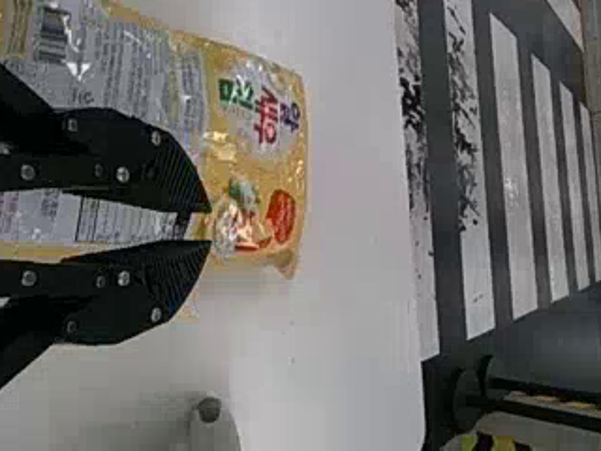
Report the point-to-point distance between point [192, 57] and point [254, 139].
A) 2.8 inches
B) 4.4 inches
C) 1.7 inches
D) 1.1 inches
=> A)
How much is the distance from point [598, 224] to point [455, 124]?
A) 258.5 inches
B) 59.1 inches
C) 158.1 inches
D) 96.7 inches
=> C)
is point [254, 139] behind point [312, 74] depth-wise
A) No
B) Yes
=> A)
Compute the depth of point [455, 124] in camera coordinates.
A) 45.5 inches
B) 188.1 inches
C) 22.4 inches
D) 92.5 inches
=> D)
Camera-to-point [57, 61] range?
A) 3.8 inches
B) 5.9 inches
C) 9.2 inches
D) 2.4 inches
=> C)
